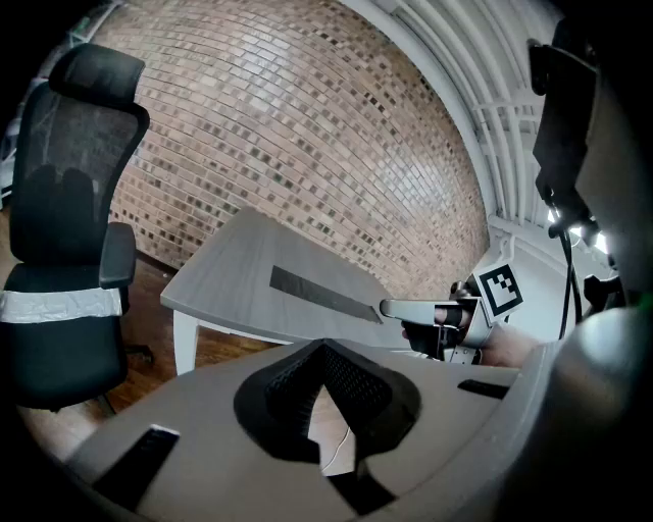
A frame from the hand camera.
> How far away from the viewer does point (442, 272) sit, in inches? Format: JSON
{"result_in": 70}
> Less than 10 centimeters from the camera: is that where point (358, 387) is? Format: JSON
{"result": true}
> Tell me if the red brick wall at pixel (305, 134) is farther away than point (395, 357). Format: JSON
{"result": true}
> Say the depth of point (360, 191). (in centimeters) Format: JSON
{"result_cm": 98}
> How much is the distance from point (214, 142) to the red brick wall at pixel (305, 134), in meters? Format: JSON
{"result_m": 0.51}
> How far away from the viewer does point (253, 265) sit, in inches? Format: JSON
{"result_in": 16}
